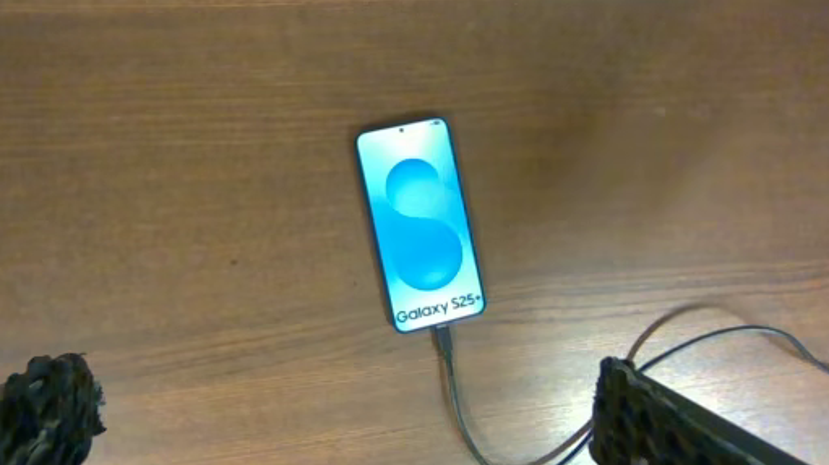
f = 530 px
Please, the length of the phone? 15.5 centimeters
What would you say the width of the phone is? 7.3 centimeters
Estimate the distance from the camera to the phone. 40.6 centimeters
